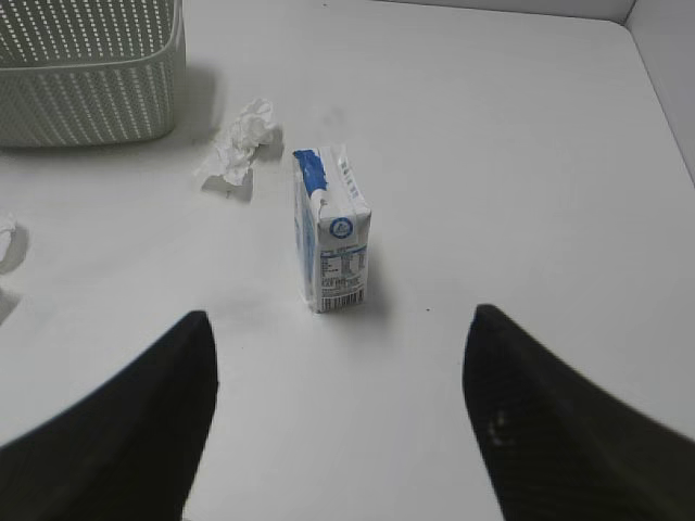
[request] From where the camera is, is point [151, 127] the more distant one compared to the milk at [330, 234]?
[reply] yes
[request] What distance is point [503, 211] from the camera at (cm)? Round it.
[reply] about 45 centimeters
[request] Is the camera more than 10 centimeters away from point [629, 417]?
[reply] no
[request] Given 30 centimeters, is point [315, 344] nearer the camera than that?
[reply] no
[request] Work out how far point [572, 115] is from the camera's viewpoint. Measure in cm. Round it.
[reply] about 53 centimeters
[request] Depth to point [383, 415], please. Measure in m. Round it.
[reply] about 0.34 meters
